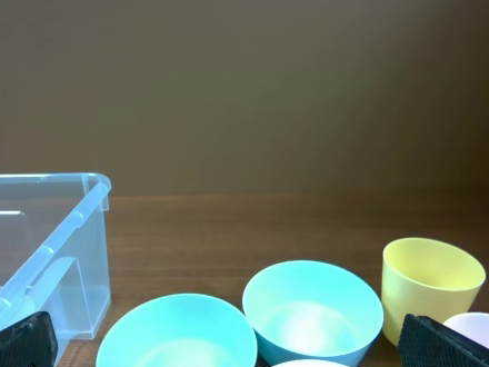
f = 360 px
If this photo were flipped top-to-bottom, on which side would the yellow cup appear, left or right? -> right
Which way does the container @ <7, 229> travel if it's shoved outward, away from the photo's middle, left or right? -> left
